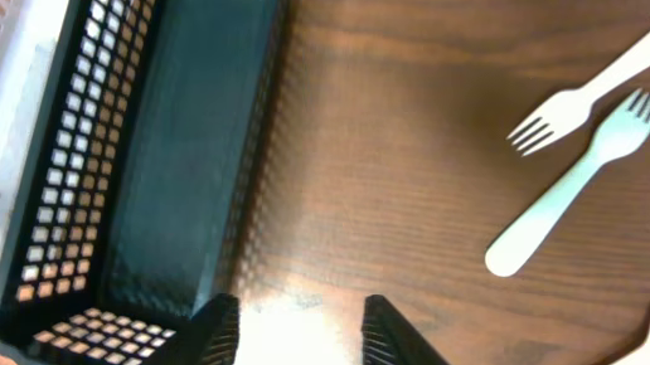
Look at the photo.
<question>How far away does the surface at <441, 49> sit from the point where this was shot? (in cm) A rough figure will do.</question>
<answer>30 centimetres</answer>
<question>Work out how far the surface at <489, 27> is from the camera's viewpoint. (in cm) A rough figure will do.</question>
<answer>30 centimetres</answer>
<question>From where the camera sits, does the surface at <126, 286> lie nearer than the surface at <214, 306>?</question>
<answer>No</answer>
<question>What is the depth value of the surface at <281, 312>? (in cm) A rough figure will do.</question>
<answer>29 centimetres</answer>
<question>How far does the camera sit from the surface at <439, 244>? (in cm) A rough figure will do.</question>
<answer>29 centimetres</answer>
